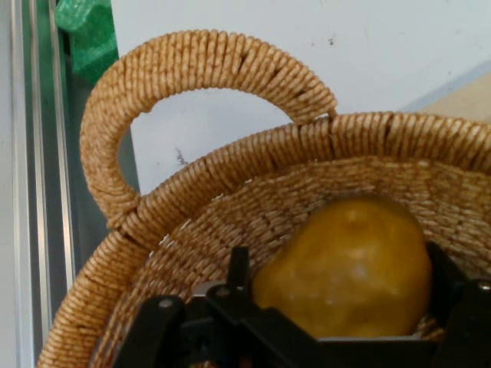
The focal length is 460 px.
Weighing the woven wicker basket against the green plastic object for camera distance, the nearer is the woven wicker basket.
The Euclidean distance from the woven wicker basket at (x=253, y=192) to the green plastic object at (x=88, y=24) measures 395 millimeters.
